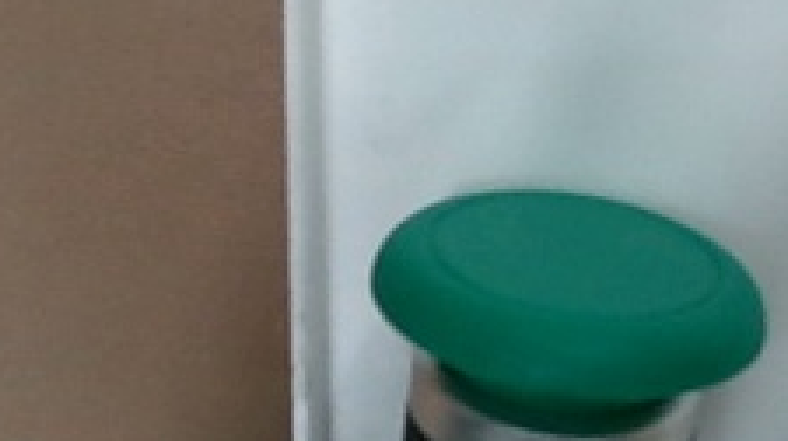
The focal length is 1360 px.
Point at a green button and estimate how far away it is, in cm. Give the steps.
Position in the image: (569, 309)
Edge pixels: (372, 273), (757, 350)
Size in the image = √((757 - 372)² + (350 - 273)²) = 393 px
Real size ≈ 5.0 cm
Depth = focal length × real size / size in the image = 1360 × 5.0 / 393 = 17.3 cm
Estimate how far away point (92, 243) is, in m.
0.243
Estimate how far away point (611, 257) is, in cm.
18.1
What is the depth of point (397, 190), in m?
0.220
